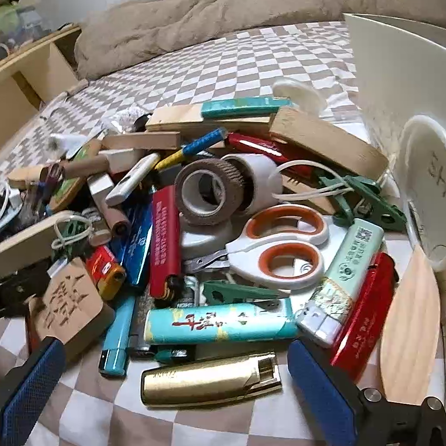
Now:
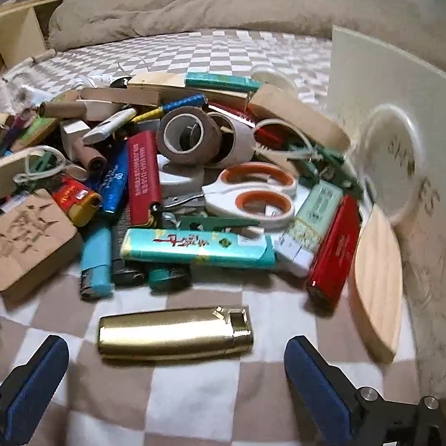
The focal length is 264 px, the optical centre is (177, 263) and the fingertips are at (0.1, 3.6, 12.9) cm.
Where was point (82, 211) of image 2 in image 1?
[107, 286]
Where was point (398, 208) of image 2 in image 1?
[441, 255]
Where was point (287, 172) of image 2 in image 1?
[318, 212]
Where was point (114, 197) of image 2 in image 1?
[137, 267]
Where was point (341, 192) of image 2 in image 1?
[380, 232]
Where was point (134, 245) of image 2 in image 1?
[154, 331]
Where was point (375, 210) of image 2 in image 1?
[415, 255]
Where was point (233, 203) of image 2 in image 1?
[256, 264]
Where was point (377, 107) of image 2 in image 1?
[411, 118]
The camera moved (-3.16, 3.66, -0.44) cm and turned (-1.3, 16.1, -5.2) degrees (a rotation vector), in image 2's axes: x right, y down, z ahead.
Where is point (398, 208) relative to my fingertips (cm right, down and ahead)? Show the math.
In image 1: (441, 255)
Lens distortion: too large to triangulate
Estimated depth ≈ 11.7 cm
Right of the camera ≈ 13.6 cm
Down from the camera ≈ -3.4 cm
Offset = (right, down, depth) - fingertips = (13.6, -3.4, 11.7) - (0.1, 3.6, 12.9) = (13.5, -7.0, -1.2) cm
Between the fingers? no
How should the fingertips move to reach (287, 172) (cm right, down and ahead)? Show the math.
In image 1: (318, 212)
Lens distortion: noticeable, but triangulation still works here
With the camera's turn undone = (318, 212) rotated by (1.3, -16.1, 5.2) degrees = (237, 220)
Shift in x = 237 - 287 = -50 px
Pixels from centre = 237 - 177 = 60 px
Depth = (focal length × move right - pixels from centre × move ahead) / shift = (264 × (-3.16) - 60 × (-0.44)) / (-50) = (-834.24 - (-26.4)) / (-50) = -807.84 / (-50) = 16.2 cm
Right of the camera ≈ 7.5 cm
Down from the camera ≈ -6.2 cm
Offset = (right, down, depth) - fingertips = (7.5, -6.2, 16.2) - (0.1, 3.6, 12.9) = (7.4, -9.8, 3.3) cm
Between the fingers? no
